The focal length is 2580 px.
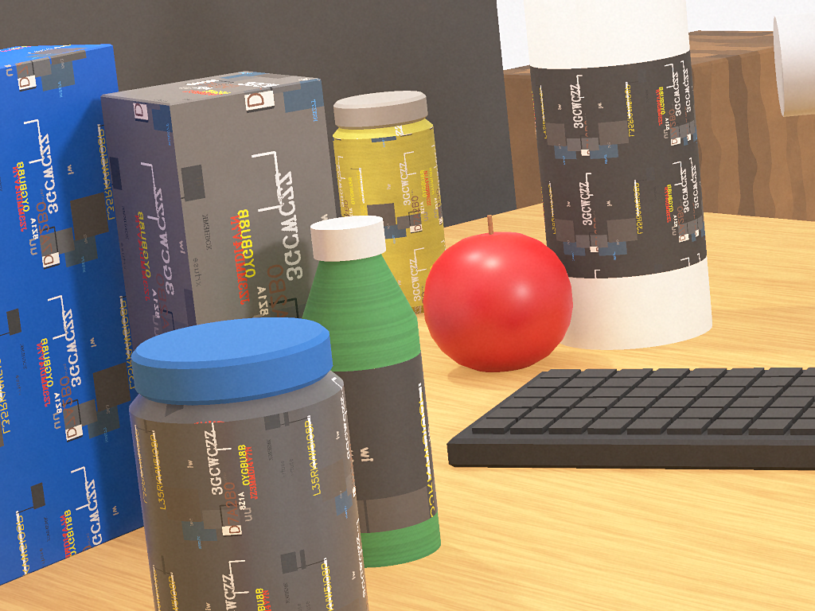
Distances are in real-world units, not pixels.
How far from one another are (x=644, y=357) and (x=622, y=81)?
0.485 ft

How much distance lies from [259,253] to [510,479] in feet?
0.565

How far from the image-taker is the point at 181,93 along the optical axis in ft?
3.577

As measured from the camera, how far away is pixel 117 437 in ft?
3.754

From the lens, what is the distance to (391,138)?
1.527 metres

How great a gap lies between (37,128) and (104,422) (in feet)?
0.444

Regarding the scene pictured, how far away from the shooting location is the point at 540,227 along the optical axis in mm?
1802

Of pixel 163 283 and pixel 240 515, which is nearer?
pixel 240 515

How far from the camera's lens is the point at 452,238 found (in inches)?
70.69

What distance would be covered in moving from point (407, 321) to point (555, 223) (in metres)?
0.371

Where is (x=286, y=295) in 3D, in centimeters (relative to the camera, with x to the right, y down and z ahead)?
(-5.1, -0.4, 109.7)

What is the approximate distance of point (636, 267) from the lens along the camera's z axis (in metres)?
1.396

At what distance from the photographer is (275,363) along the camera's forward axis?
86.0 centimetres

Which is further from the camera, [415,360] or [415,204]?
[415,204]

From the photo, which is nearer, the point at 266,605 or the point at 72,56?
the point at 266,605

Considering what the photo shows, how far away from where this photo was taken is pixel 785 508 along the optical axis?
1.086 meters

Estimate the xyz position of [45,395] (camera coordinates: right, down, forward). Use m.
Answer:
(-0.155, 0.038, 1.109)
